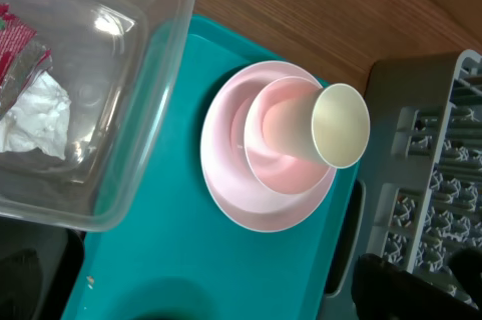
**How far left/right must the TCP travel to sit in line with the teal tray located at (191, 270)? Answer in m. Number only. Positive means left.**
0.007

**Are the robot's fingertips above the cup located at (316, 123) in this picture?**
no

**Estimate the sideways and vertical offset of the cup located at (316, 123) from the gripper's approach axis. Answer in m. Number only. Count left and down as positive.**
-0.104, 0.032

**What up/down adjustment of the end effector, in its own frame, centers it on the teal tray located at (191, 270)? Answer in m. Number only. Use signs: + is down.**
0.196

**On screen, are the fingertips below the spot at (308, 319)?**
no

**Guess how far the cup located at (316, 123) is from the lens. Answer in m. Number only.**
0.287

